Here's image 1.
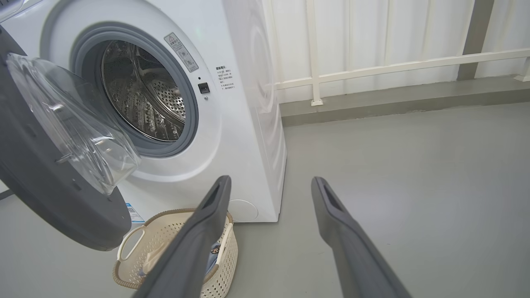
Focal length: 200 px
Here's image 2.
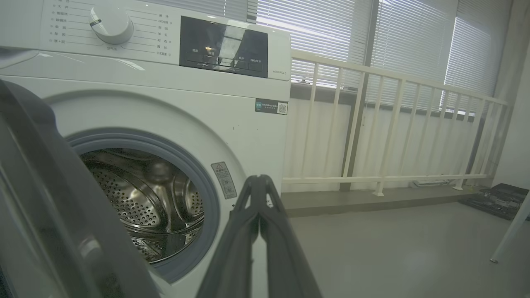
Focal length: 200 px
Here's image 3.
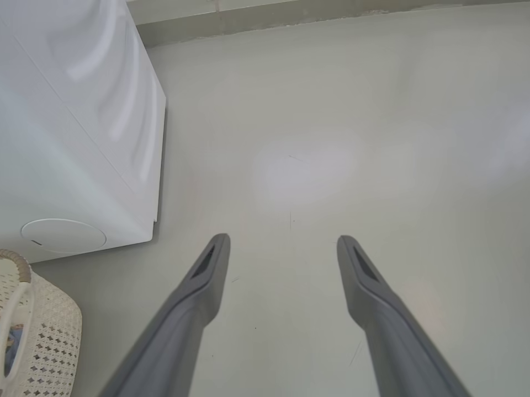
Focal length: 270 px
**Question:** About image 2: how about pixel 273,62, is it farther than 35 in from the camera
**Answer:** Nope

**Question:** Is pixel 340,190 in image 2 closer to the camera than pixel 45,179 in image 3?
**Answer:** Nope

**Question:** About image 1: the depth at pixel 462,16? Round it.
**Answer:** 34 in

